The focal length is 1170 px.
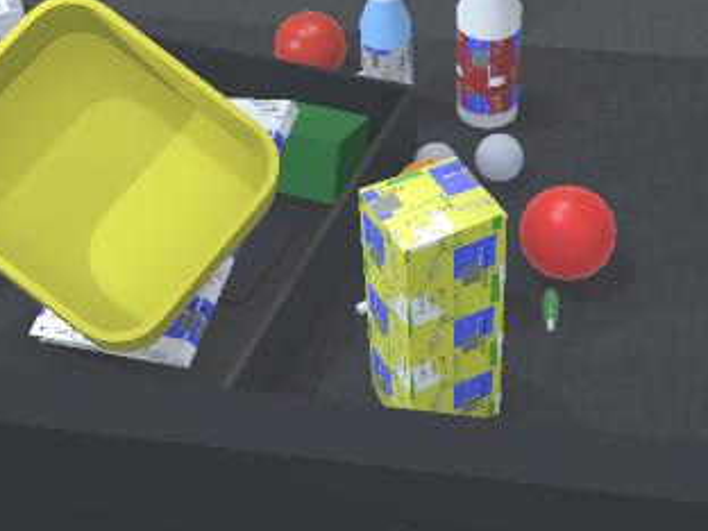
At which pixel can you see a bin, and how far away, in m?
[91, 171], 0.867 m

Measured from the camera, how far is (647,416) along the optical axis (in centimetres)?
84.0

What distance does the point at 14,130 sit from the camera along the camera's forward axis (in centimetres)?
86.7

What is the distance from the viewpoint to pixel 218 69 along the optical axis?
1.091m

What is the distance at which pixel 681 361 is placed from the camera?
87.4 cm

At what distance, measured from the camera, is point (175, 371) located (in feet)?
2.944

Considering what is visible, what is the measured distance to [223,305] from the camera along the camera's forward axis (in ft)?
3.096

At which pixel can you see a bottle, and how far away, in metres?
(386, 30), 1.033 metres

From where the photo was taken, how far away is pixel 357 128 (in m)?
0.998

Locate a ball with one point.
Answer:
[498,157]

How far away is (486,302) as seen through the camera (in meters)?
0.763
